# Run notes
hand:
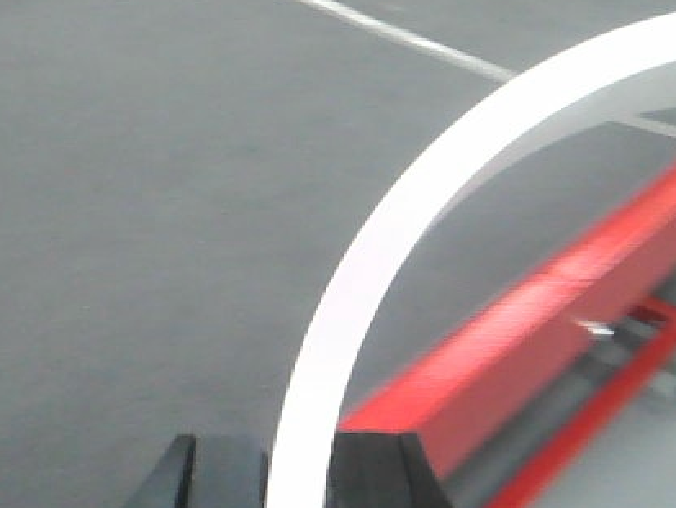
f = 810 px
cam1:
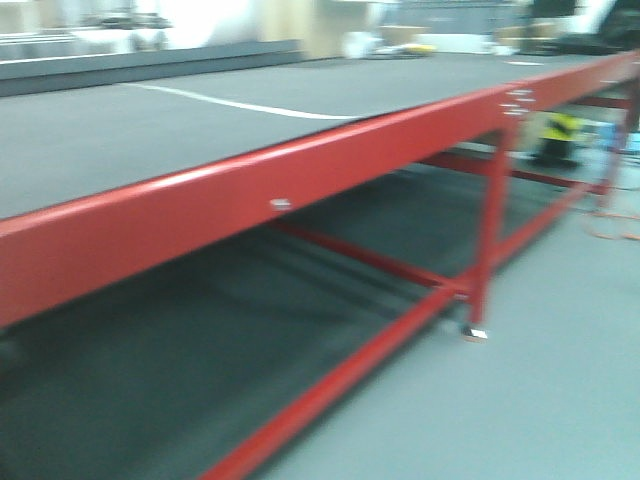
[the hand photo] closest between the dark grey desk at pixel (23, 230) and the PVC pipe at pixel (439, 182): The PVC pipe.
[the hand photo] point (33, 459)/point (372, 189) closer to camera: Point (33, 459).
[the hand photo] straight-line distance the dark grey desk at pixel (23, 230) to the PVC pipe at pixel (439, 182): 50.7 cm.
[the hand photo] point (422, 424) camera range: 39.2 cm.
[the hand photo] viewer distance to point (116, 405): 43.5 cm.
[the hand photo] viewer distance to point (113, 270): 53.7 cm.
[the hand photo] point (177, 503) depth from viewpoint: 10.0 cm.
